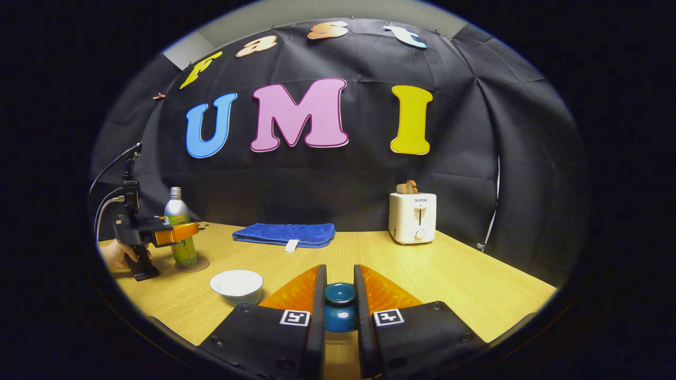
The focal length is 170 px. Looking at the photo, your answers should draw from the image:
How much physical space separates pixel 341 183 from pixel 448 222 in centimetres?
46.7

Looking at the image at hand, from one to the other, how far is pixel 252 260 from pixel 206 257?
0.146 m

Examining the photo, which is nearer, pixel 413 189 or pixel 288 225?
pixel 413 189

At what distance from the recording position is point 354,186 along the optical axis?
624 mm

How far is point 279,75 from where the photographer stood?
1.627 ft

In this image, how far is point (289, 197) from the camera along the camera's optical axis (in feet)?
2.099

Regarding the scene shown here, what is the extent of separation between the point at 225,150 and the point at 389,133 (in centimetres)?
67.1

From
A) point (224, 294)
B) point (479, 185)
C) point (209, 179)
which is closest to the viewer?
point (224, 294)

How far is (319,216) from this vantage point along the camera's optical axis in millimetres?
661

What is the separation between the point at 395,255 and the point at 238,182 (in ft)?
2.163

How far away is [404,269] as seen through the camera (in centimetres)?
31.4

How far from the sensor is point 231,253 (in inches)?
15.31

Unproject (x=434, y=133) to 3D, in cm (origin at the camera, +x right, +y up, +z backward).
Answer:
(37.1, 26.8, -53.9)

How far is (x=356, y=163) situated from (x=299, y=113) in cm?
30.2

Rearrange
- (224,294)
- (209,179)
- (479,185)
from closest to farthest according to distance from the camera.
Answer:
(224,294)
(479,185)
(209,179)

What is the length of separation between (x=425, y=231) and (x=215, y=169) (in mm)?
857

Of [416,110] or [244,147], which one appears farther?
[244,147]

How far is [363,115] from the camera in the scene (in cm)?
54.2

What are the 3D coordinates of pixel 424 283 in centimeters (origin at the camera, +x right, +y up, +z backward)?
(15.8, -18.6, -24.2)

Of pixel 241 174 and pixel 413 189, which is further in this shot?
pixel 241 174

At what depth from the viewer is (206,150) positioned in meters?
0.558

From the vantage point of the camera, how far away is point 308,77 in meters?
0.501

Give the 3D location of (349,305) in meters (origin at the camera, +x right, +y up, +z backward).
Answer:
(0.007, -0.084, -0.090)
